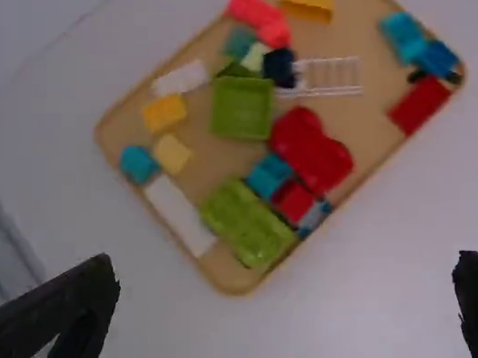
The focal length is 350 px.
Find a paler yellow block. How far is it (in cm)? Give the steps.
Location: (173, 155)
Edges: (158, 141), (183, 166)
Size in the image = √((183 - 158)² + (166 - 141)²) = 35 px
Actual size ≈ 4.1 cm
Distance from the camera = focal length × actual size / size in the image = 350 × 4.1 / 35 = 41.0 cm
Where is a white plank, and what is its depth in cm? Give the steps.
Location: (180, 214)
Edges: (152, 180), (209, 249)
Size in the image = √((209 - 152)² + (249 - 180)²) = 89 px
Actual size ≈ 10.0 cm
Distance from the camera = focal length × actual size / size in the image = 350 × 10.0 / 89 = 39.3 cm
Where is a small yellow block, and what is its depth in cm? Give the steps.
Location: (165, 113)
Edges: (144, 120), (186, 107)
Size in the image = √((186 - 144)² + (120 - 107)²) = 44 px
Actual size ≈ 4.9 cm
Distance from the camera = focal length × actual size / size in the image = 350 × 4.9 / 44 = 39.0 cm
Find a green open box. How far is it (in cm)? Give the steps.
Location: (243, 109)
Edges: (211, 106), (273, 109)
Size in the image = √((273 - 211)² + (109 - 106)²) = 62 px
Actual size ≈ 6.4 cm
Distance from the camera = focal length × actual size / size in the image = 350 × 6.4 / 62 = 36.1 cm
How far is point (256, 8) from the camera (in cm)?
41.8
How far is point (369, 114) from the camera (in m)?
0.405
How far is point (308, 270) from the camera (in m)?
0.374
